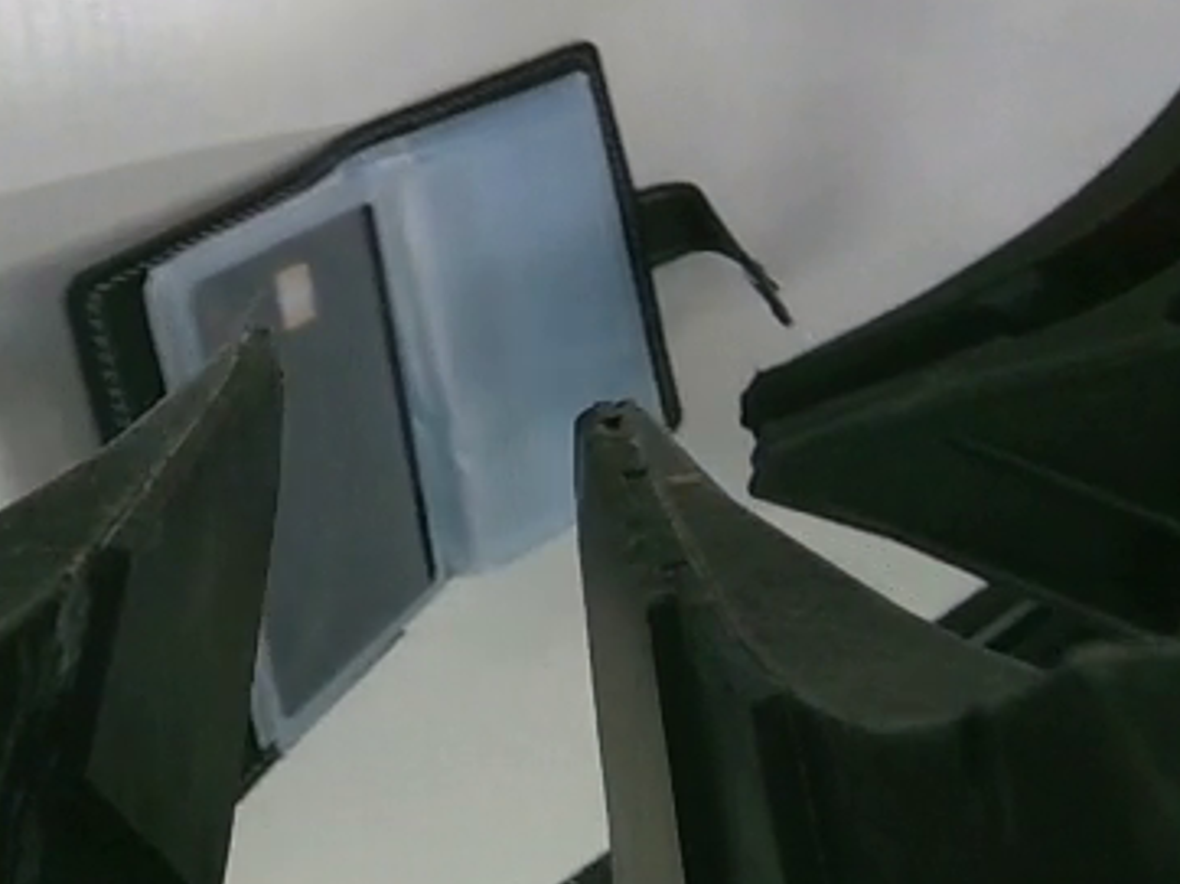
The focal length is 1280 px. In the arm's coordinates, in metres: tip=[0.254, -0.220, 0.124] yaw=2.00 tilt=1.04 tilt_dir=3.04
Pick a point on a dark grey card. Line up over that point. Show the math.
Dark grey card: at (353, 562)
Spot straight below the gripper: (152, 370)
Offset right in the image ≈ 0.049 m
Offset up in the image ≈ -0.043 m
Image right, in the arm's axes = (cos(yaw), sin(yaw)) = (cos(2.00), sin(2.00)) = (-0.416, 0.909)
Image up, in the arm's axes = (-sin(yaw), cos(yaw)) = (-0.909, -0.416)
Move = offset right × image right + offset up × image up = 0.049 × (-0.416, 0.909) + (-0.043) × (-0.909, -0.416) = (0.019, 0.062) m
New position = tip + move = (0.254, -0.220) + (0.019, 0.062) = (0.273, -0.158) m
Length of the move = √(0.019² + 0.062²) = 0.065 m
Lined up before moving (within 0.02 m)? 0.065 ≥ 0.02, so no
